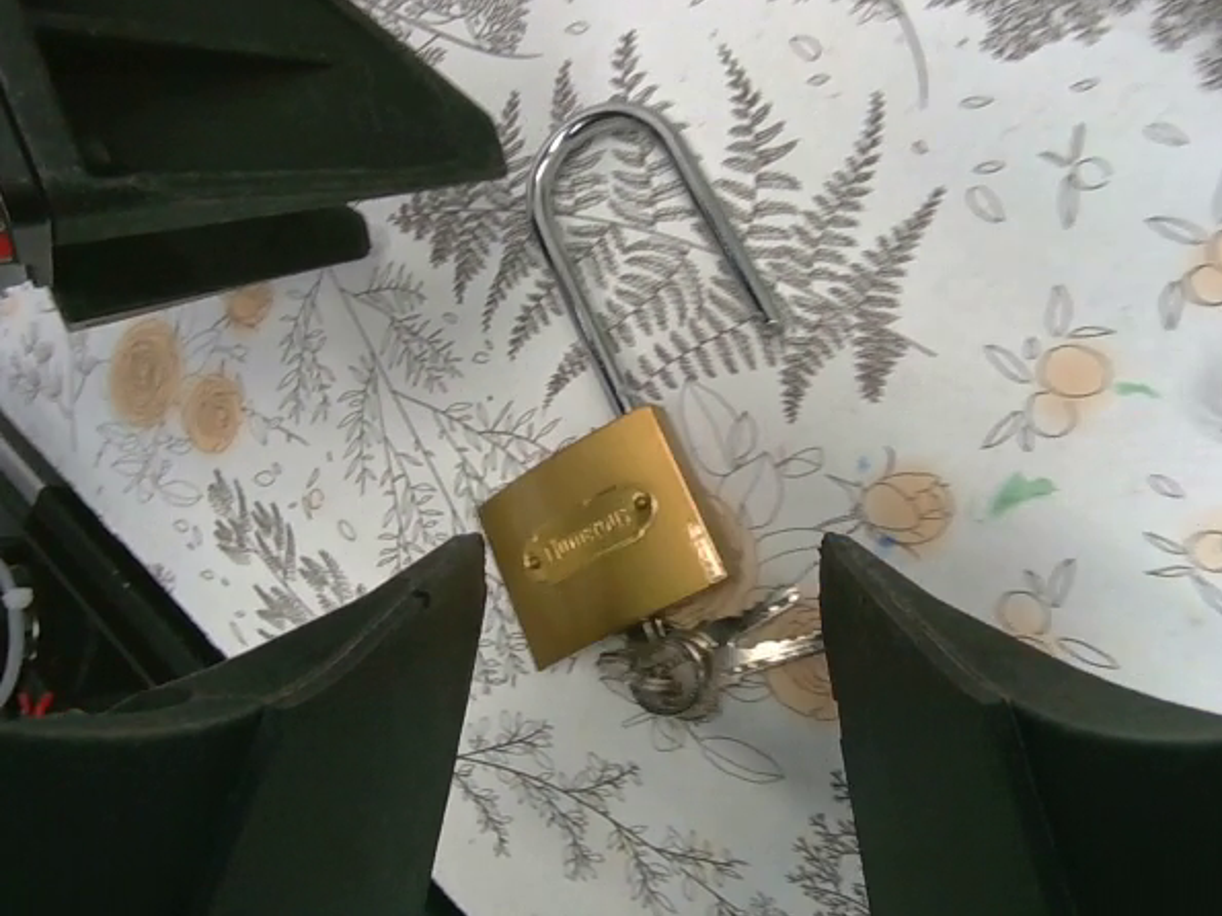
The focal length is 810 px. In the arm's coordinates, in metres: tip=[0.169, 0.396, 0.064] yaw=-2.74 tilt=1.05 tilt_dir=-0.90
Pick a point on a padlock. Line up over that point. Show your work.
Padlock: at (604, 537)
Spot straight below the gripper: (716, 555)
Offset right in the picture ≈ -0.028 m
Offset up in the picture ≈ 0.004 m
Picture right, in the arm's axes = (cos(yaw), sin(yaw)) = (cos(-2.74), sin(-2.74)) = (-0.920, -0.391)
Picture up, in the arm's axes = (-sin(yaw), cos(yaw)) = (0.391, -0.920)
Move = offset right × picture right + offset up × picture up = -0.028 × (-0.920, -0.391) + 0.004 × (0.391, -0.920) = (0.027, 0.007) m
Target = tip + move = (0.169, 0.396) + (0.027, 0.007) = (0.196, 0.403) m
Distance to move = √(0.027² + 0.007²) = 0.028 m
Lined up before the move (within 0.02 m)? 0.028 ≥ 0.02, so no
